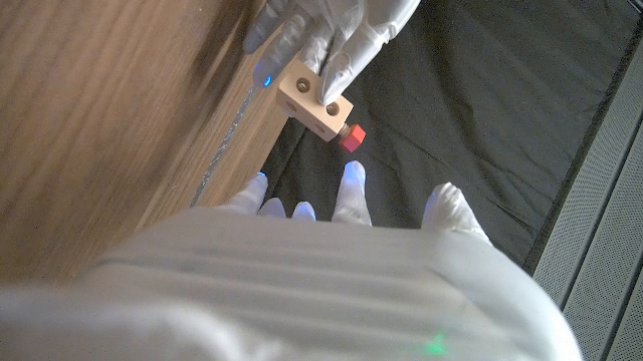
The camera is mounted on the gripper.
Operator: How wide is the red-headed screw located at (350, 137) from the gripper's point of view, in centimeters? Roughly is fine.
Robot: 2
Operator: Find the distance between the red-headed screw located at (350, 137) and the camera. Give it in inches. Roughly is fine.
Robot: 8
